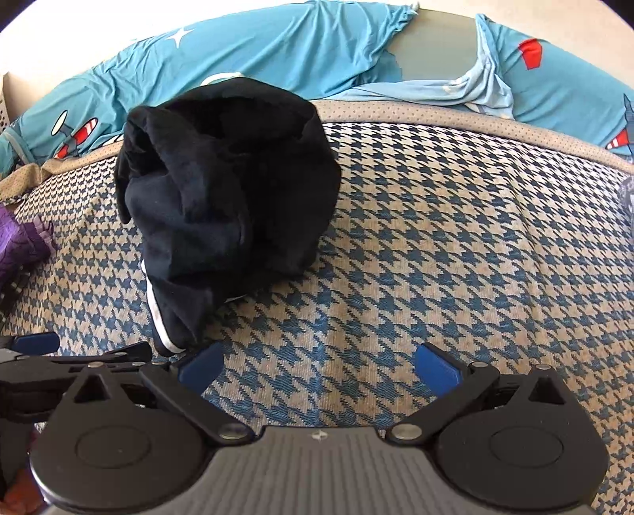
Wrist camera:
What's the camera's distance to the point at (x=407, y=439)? Close to 5.4 cm.
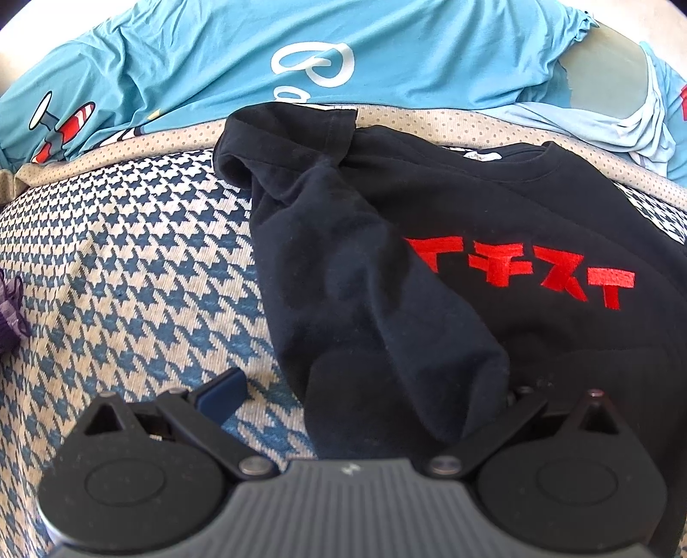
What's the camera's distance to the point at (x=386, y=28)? Close to 20.3 cm.
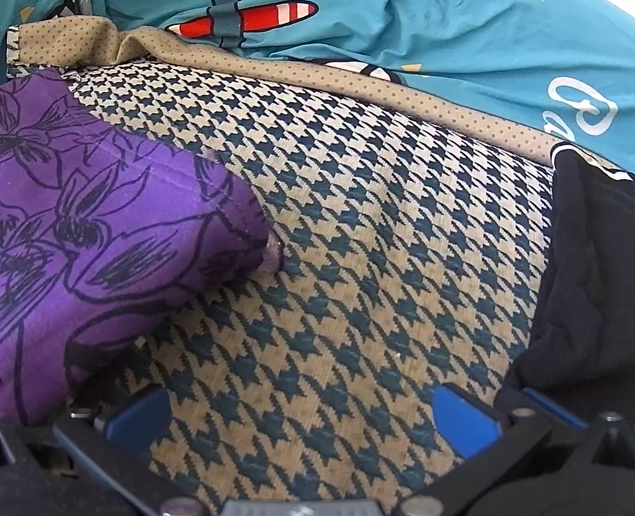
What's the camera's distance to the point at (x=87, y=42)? Close to 34.6 cm.
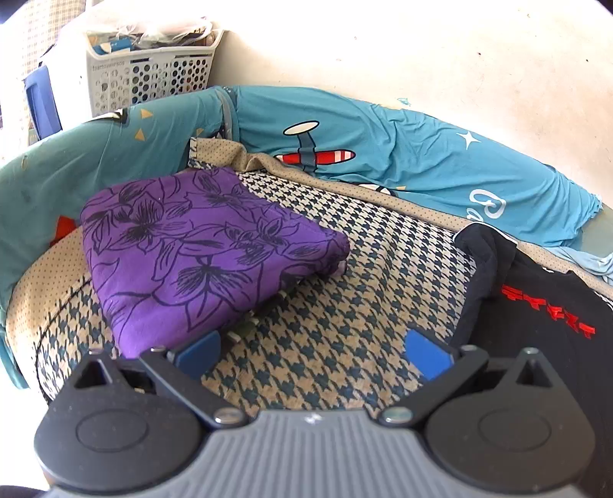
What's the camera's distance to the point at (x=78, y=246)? Close to 28.7 cm.
